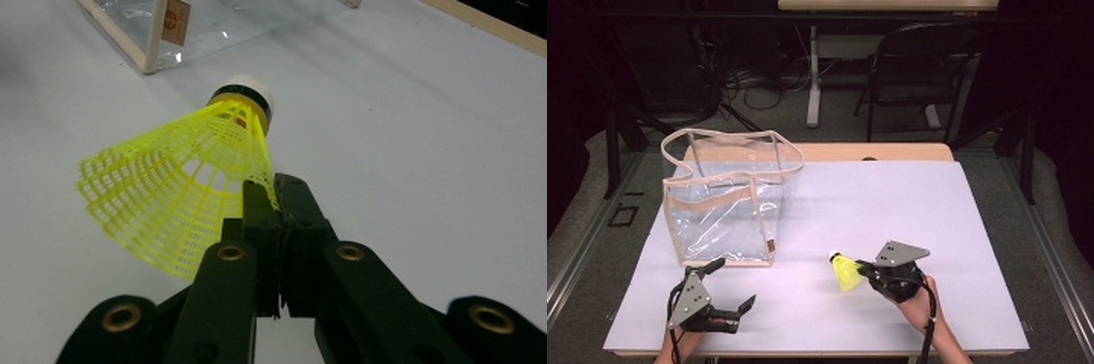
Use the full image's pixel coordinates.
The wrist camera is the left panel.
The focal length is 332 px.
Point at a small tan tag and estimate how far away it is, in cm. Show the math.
Location: (175, 20)
Opposite edges: (163, 20), (188, 23)
Span in pixels = √((188 - 163)² + (23 - 20)²) = 25 px
Actual span ≈ 1.8 cm
Depth = focal length × actual span / span in pixels = 332 × 1.8 / 25 = 23.9 cm
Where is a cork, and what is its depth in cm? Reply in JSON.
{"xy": [245, 92], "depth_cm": 12.9}
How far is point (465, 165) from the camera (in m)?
0.224
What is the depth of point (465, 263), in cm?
18.0
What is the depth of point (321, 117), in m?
0.244
